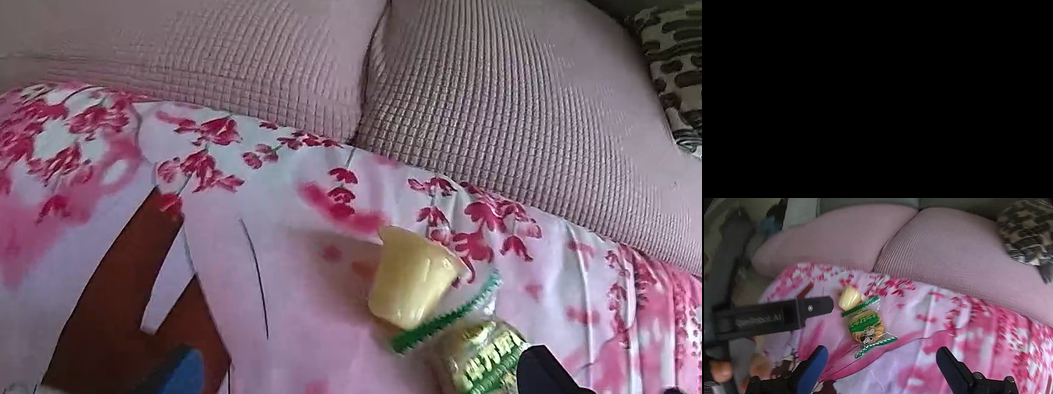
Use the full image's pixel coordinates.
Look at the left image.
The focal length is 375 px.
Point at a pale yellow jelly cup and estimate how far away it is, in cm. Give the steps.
Position in the image: (415, 284)
Endpoints: (382, 321), (427, 239)
Span in pixels = √((427 - 382)² + (321 - 239)²) = 94 px
Real span ≈ 4.3 cm
Distance = focal length × real span / span in pixels = 375 × 4.3 / 94 = 17.2 cm
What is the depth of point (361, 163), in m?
0.221
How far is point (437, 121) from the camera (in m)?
0.277
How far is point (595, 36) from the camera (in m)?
0.397
